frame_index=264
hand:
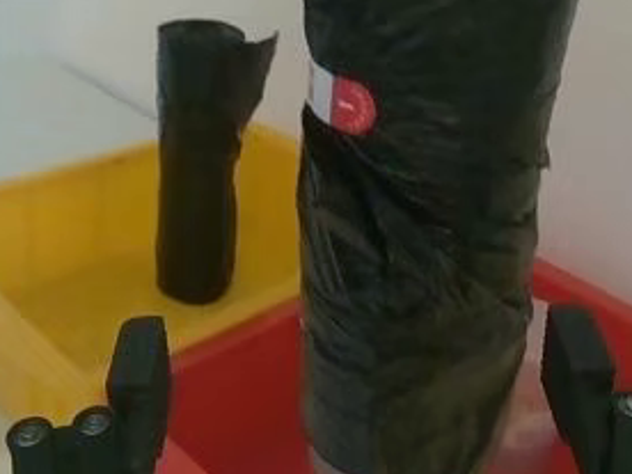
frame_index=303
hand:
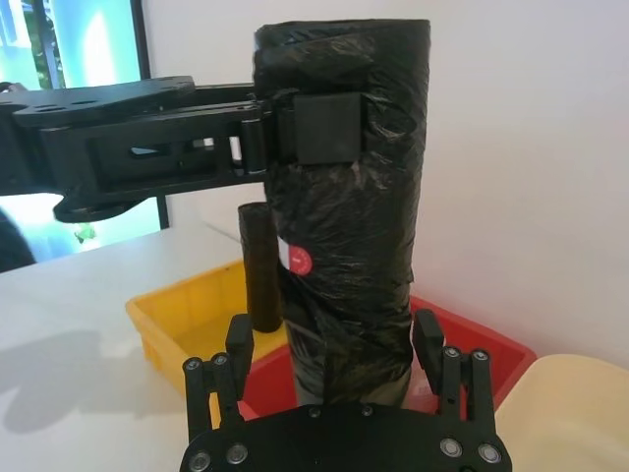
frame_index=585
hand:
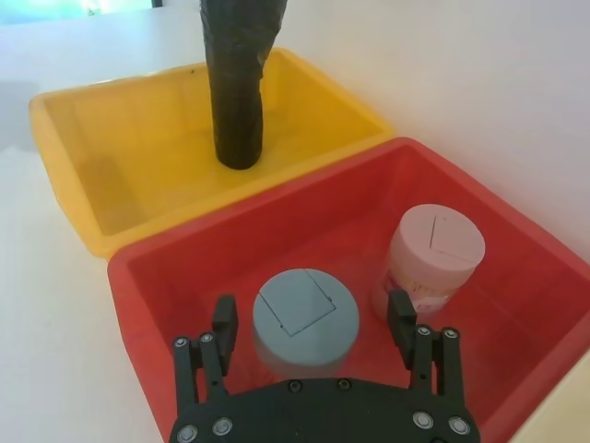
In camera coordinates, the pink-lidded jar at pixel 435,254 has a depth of 0.195 m.
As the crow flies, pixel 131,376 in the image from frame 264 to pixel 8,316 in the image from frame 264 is 0.253 m.
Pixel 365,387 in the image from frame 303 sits 0.153 m from the camera.
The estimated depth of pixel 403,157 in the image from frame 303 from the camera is 0.119 m.
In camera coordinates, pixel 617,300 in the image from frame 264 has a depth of 0.473 m.
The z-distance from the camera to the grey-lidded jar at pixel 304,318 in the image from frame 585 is 0.162 m.
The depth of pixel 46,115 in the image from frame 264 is 0.697 m.
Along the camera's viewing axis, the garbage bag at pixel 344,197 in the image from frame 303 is 0.122 m out.
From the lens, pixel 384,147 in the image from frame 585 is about 0.279 m away.
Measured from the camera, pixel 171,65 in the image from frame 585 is 0.474 m away.
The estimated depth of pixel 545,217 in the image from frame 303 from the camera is 0.372 m.
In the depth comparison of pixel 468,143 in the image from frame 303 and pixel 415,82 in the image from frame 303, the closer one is pixel 415,82 in the image from frame 303.
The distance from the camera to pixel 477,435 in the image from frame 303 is 0.104 m.
